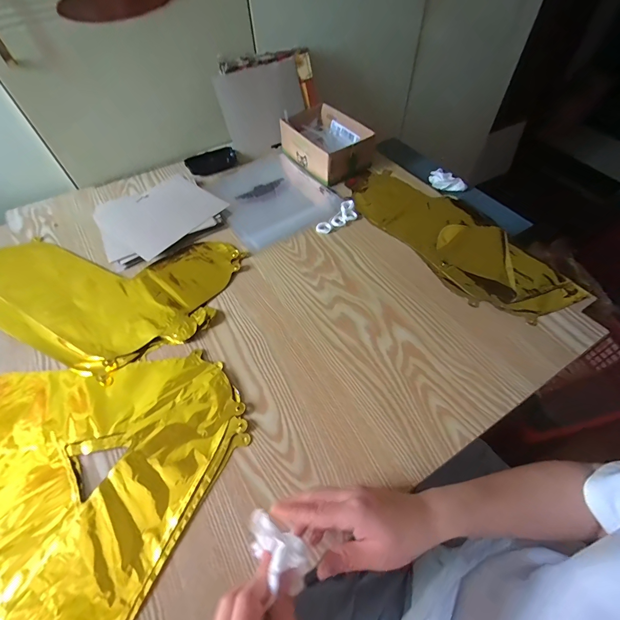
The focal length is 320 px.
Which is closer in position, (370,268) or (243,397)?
(243,397)

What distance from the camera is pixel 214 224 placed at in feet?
1.99

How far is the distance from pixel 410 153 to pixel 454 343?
21.50 inches

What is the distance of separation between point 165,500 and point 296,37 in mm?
1273

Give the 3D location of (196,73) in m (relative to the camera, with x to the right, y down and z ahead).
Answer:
(-0.231, -0.481, 0.651)

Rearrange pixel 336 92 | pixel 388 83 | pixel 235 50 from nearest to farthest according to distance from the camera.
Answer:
pixel 235 50 < pixel 388 83 < pixel 336 92

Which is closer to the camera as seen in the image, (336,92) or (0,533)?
(0,533)

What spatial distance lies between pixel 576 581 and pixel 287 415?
287 mm

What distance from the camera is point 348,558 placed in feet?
0.87

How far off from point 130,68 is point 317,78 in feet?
2.35

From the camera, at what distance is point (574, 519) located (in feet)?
1.02

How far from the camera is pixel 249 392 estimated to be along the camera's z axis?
421mm

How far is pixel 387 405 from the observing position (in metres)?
0.41

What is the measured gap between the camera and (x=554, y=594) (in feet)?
0.77

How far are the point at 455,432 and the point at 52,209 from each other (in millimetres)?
844

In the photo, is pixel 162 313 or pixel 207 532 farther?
pixel 162 313

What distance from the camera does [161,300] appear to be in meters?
0.51

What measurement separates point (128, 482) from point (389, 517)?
0.935ft

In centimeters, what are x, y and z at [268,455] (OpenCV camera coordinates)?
(-4.9, 17.1, 37.7)

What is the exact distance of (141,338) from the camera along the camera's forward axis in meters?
0.47

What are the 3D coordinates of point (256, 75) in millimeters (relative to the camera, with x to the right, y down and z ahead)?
(-115, -503, 686)

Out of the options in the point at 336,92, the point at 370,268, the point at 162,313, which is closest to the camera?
the point at 162,313

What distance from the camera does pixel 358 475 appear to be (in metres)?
0.36
